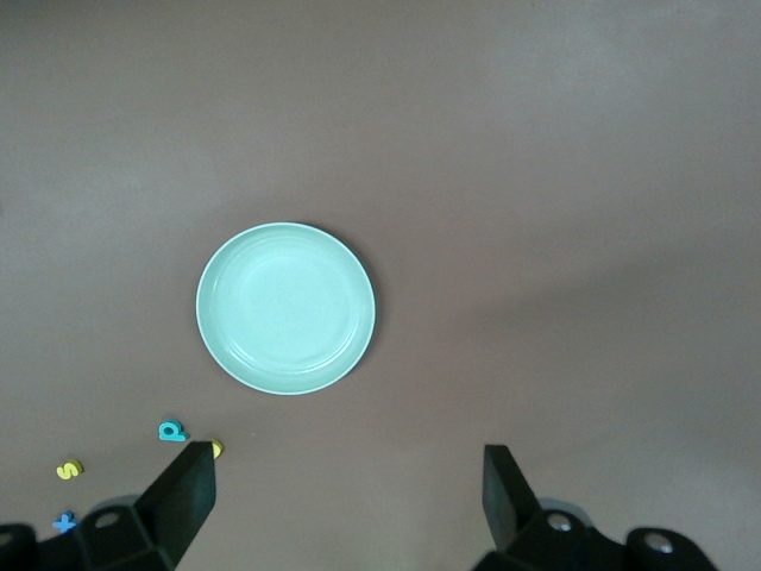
Q: Estimate the camera's range to the blue plate.
A: 104.5 cm
B: 53.3 cm
A: B
Q: How wide should I open the fingers to get around the blue plate?
A: 19.9 cm
B: 35.0 cm
A: A
